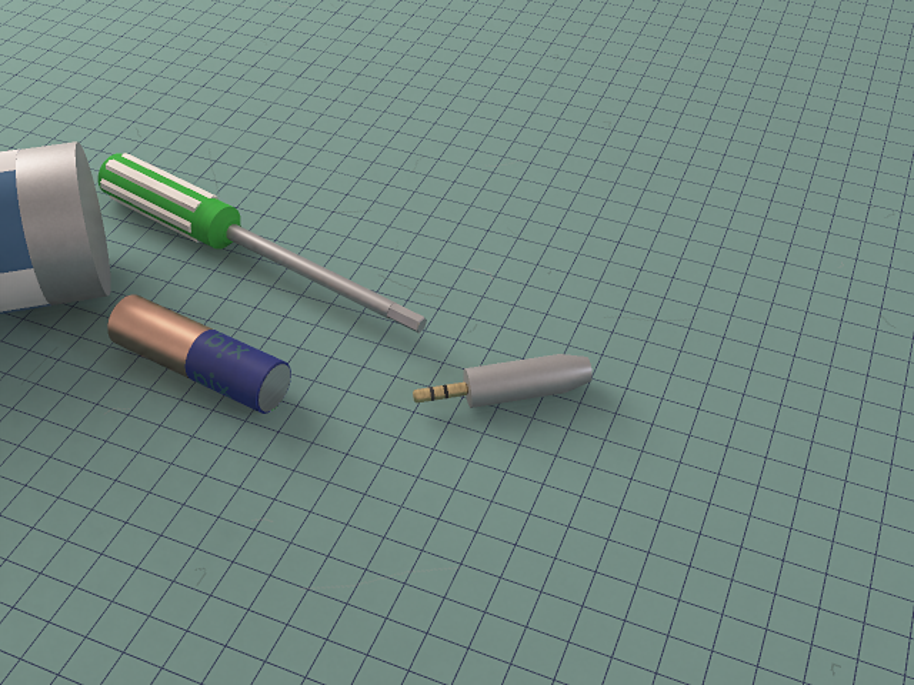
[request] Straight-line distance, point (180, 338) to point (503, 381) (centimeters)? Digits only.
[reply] 8.3
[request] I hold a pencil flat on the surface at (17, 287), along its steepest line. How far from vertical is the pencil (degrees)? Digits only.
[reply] 7
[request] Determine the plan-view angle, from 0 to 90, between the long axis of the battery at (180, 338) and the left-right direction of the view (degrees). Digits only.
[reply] 31
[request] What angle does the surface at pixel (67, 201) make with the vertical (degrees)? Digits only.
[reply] 51
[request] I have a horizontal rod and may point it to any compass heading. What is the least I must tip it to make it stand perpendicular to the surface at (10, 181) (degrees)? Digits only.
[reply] 72
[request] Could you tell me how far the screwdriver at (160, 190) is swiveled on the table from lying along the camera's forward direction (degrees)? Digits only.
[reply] 54
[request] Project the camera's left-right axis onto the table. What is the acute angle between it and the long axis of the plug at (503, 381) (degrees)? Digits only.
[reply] 12
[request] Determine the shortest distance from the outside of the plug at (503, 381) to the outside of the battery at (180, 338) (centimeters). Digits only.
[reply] 3.2
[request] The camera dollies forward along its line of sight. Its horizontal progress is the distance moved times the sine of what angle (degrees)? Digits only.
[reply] 46
